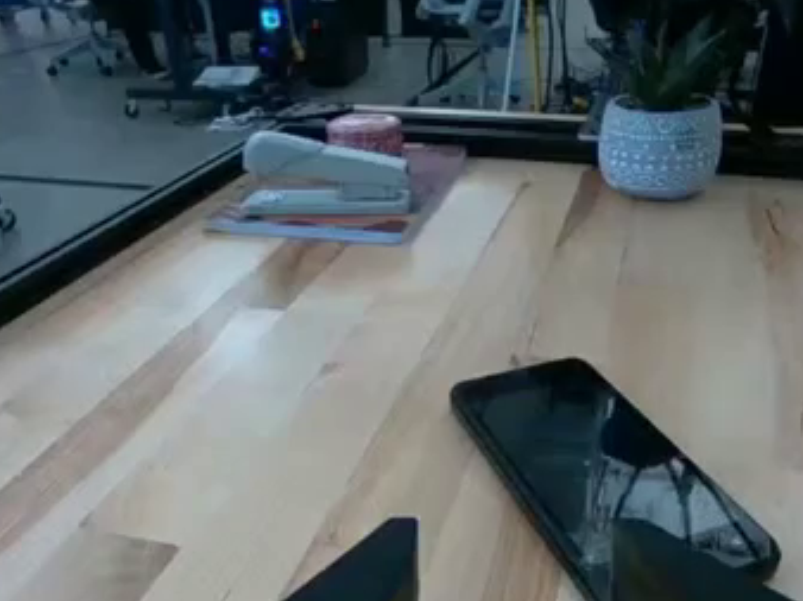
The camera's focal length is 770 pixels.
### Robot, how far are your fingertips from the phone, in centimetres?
21.7 cm

